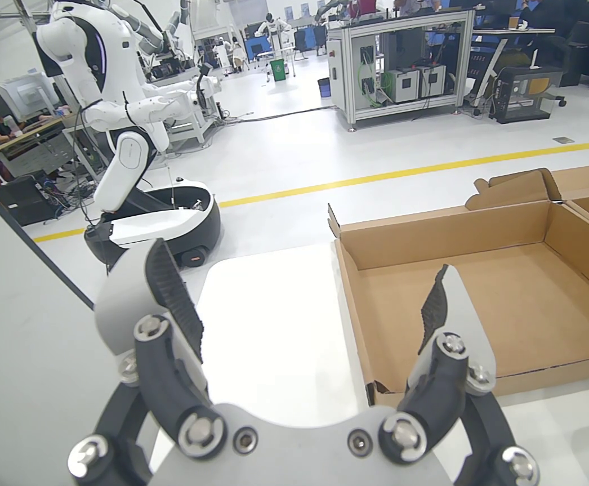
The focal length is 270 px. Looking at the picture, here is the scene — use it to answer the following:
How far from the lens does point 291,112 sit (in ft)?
12.873

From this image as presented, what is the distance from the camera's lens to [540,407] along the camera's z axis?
0.225m

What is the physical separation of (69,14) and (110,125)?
16.18 inches

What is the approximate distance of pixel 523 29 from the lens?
6.996 ft

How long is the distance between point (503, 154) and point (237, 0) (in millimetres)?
7013

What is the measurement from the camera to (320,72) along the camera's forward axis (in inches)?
217.62

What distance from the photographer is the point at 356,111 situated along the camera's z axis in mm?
2850

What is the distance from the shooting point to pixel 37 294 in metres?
0.431

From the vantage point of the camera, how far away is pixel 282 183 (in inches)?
90.20

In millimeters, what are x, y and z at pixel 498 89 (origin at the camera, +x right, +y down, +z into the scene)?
(1892, -1432, 2395)

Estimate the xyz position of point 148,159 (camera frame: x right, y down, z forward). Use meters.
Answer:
(-0.737, -0.422, 1.375)

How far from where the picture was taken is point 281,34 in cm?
637.5

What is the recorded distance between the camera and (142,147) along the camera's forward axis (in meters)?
1.311

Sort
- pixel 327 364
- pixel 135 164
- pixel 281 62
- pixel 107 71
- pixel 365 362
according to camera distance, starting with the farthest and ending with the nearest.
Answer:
1. pixel 281 62
2. pixel 135 164
3. pixel 107 71
4. pixel 327 364
5. pixel 365 362

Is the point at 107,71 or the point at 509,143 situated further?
the point at 509,143

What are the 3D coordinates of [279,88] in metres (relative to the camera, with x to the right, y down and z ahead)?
(-0.306, -3.047, 5.376)

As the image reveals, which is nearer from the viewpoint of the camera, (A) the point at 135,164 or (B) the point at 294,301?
(B) the point at 294,301

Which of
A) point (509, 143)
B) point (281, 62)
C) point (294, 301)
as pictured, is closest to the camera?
point (294, 301)

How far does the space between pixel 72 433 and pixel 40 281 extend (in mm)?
268

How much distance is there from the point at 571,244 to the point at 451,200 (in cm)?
150.3

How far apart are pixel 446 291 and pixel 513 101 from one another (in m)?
3.280

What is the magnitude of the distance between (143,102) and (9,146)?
2639 mm

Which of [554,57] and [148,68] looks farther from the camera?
[148,68]
